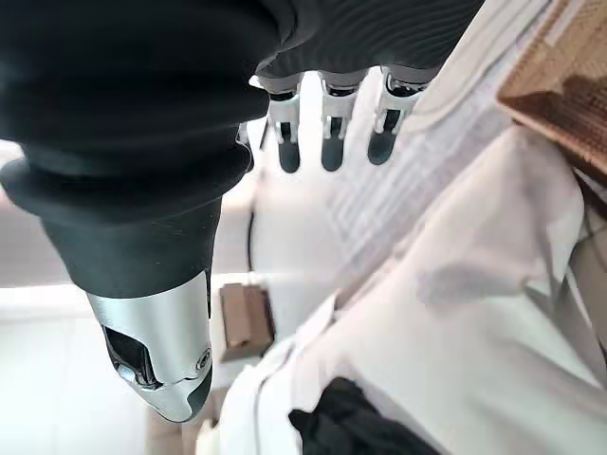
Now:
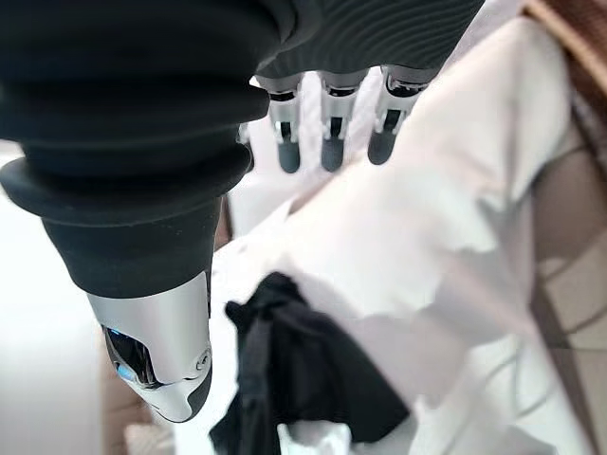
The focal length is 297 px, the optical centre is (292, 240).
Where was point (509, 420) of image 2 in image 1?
out of view
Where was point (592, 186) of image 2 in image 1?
out of view
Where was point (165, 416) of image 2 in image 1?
on the gripper
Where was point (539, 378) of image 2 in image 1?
out of view
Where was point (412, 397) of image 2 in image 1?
out of view
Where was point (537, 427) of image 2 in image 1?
out of view
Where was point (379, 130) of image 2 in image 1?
on the gripper
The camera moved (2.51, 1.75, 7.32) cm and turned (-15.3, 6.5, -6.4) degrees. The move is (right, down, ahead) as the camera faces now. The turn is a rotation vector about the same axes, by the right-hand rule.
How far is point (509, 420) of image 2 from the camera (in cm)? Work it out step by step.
Same point in image 1: out of view, so can't triangulate
Estimated depth ≈ 33.0 cm
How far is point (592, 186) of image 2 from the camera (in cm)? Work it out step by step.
Same point in image 1: out of view, so can't triangulate
Estimated depth ≈ 35.2 cm
